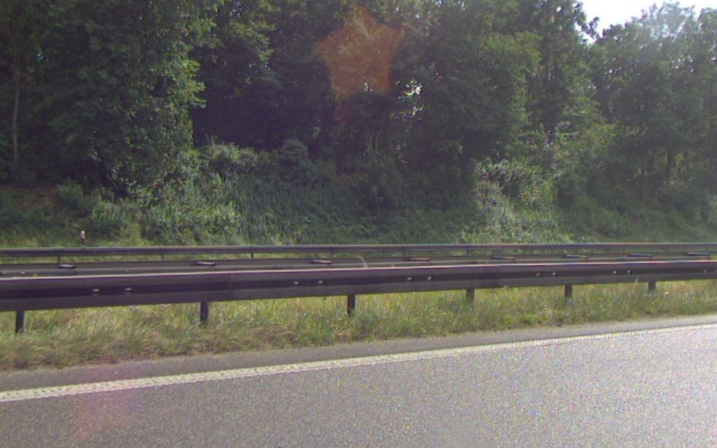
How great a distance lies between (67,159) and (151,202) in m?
4.63

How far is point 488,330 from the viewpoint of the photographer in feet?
31.9

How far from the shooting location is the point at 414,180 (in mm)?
45870

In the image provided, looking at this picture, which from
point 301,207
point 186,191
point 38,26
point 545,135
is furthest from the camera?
point 545,135

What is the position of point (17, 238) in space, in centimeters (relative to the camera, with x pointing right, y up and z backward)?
(-1338, -57, -2895)

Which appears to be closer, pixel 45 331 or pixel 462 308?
pixel 45 331

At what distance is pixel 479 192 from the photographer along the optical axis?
161 ft

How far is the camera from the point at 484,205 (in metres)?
46.9

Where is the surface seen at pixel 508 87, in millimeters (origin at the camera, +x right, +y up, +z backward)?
(8712, 7780, -46751)

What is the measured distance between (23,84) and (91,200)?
6920 mm

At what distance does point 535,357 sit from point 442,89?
1541 inches

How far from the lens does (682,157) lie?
72352 mm

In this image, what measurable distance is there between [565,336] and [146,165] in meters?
30.4

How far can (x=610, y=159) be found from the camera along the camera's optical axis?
197ft

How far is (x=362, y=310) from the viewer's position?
29.6 feet

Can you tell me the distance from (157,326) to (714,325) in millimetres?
7169

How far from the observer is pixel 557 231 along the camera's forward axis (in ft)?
155

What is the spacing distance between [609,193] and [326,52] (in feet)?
71.2

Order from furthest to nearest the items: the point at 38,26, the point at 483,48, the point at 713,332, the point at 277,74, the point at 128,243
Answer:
the point at 277,74 > the point at 483,48 > the point at 38,26 > the point at 128,243 > the point at 713,332

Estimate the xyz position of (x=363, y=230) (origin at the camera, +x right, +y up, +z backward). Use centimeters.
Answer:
(16, -31, -4007)

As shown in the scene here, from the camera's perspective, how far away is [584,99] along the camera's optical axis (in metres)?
80.4

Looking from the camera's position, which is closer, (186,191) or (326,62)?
(186,191)

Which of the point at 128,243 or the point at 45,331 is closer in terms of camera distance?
the point at 45,331
